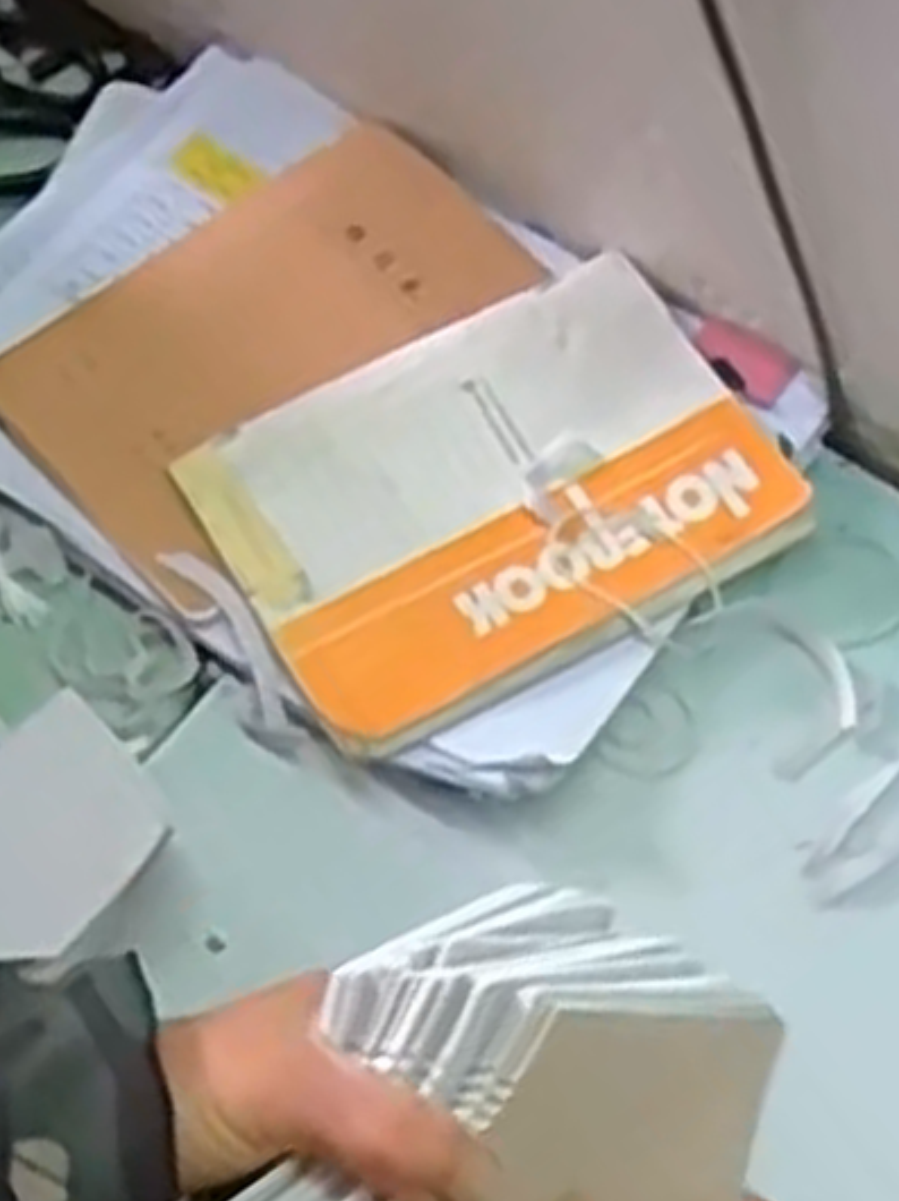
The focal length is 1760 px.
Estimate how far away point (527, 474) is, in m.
0.646
